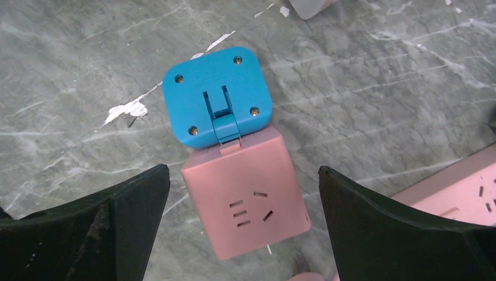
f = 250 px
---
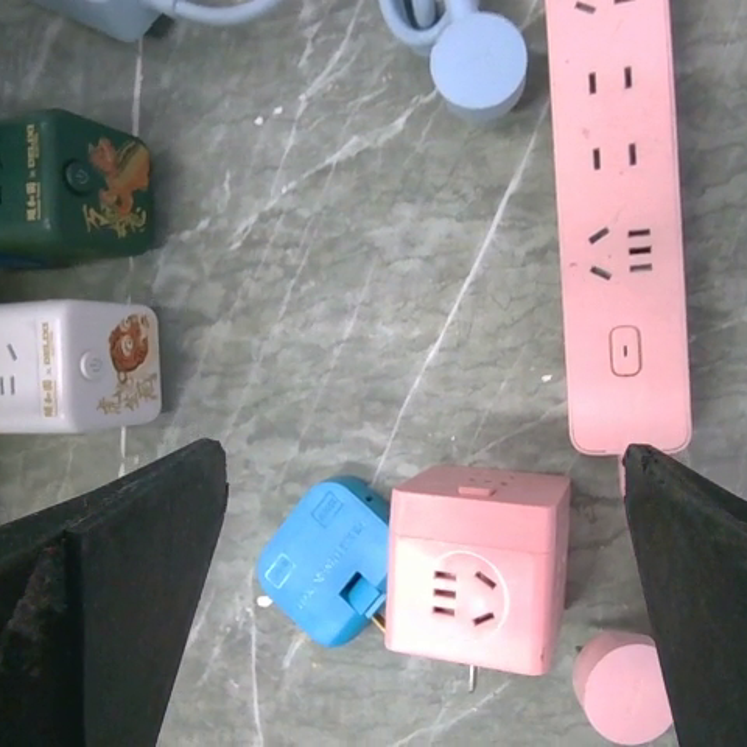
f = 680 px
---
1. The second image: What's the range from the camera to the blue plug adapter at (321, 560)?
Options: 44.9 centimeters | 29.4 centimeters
29.4 centimeters
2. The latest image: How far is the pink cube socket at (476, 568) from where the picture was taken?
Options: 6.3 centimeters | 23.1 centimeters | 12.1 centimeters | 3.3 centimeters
23.1 centimeters
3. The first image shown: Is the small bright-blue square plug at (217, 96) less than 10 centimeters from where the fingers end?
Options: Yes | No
Yes
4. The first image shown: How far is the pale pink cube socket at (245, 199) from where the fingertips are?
1.8 centimeters.
